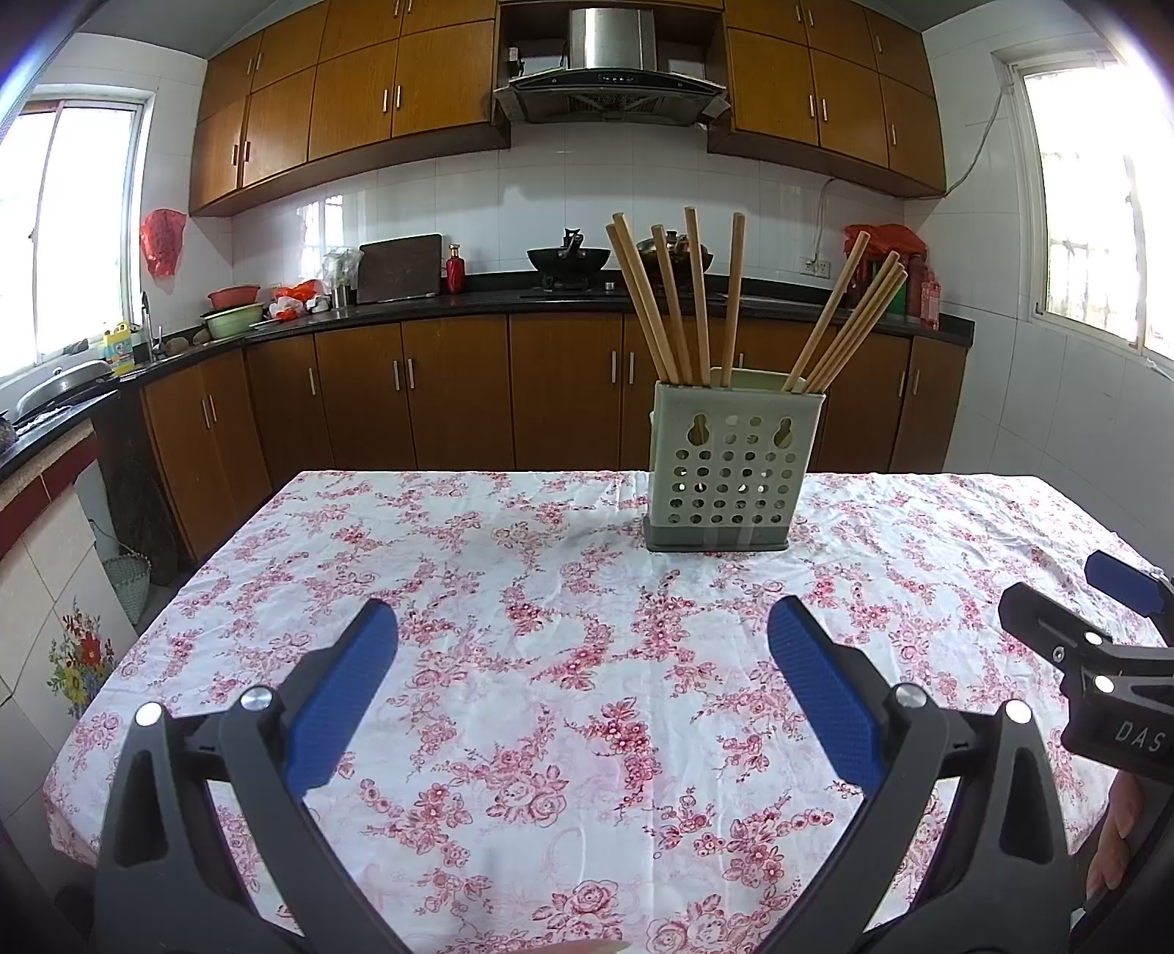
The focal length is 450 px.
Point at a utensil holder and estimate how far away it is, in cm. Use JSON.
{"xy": [731, 452], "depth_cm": 32.7}
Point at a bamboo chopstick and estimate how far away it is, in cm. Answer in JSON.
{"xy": [703, 339], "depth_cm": 28.3}
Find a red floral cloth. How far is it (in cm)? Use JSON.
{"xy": [585, 746], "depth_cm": 20.4}
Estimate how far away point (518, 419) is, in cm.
152.8
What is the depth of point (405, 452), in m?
1.578
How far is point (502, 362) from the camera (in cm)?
144.4
